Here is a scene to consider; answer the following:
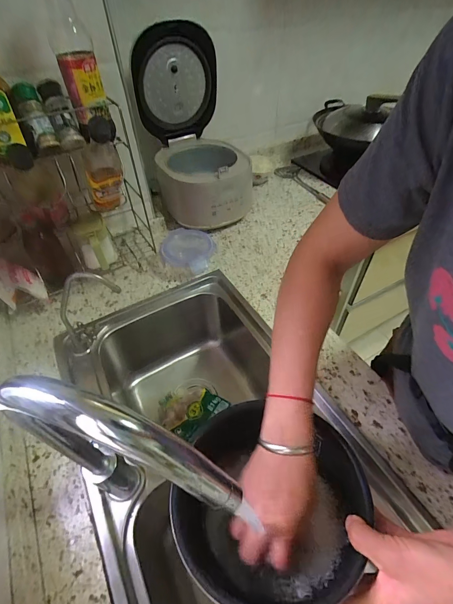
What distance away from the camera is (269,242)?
83.4cm

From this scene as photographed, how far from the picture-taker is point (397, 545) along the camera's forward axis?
25.4 cm

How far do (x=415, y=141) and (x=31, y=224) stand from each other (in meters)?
0.624

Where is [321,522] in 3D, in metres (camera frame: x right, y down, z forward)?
(0.116, 0.270, 0.375)

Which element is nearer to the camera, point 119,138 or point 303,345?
point 303,345

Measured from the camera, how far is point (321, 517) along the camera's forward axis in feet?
1.240

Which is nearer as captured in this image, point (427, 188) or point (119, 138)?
point (427, 188)

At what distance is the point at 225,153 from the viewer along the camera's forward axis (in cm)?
94.1

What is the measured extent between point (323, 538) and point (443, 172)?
0.401 meters

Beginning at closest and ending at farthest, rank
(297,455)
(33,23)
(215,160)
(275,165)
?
(297,455) → (33,23) → (215,160) → (275,165)

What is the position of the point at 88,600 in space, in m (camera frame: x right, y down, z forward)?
(-0.168, 0.363, 0.372)

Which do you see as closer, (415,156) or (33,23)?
(415,156)

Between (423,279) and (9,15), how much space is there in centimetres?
76.2

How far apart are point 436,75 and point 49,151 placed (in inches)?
22.93

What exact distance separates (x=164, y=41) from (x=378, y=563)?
0.989 meters

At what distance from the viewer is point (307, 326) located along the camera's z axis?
34.4cm

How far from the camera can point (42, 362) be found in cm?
59.9

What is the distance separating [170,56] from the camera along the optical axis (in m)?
0.756

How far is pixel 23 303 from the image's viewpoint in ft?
2.195

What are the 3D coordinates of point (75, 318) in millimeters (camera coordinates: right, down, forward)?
(-333, 36, 674)

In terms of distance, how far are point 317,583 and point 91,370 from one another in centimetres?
48.5

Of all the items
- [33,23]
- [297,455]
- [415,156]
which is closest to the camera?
[415,156]

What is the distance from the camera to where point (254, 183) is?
1.023 metres
